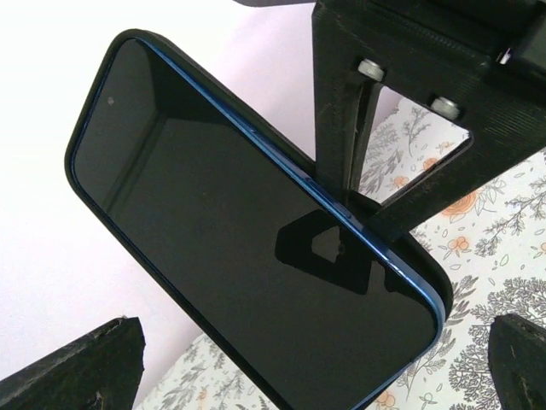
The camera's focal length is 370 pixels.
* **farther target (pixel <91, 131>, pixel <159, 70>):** pixel <91, 131>
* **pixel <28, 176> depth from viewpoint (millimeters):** 320
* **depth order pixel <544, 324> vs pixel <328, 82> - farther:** pixel <544, 324>
